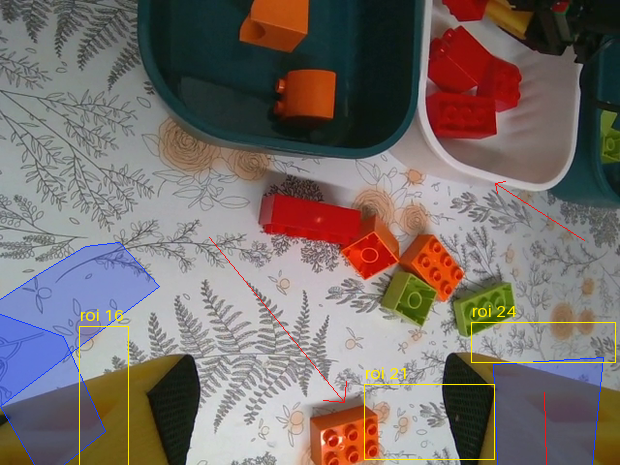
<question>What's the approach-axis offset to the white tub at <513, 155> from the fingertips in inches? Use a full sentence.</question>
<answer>The axial distance from the jaws to the white tub at <513, 155> is 10.8 inches.</answer>
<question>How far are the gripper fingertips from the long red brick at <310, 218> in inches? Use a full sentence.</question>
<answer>The long red brick at <310, 218> is located 6.3 inches from the end effector's fingertips.</answer>
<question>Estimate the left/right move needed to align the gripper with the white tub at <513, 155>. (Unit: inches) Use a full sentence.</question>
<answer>Measured left/right from the fingertips, the white tub at <513, 155> sits 7.2 inches right.</answer>
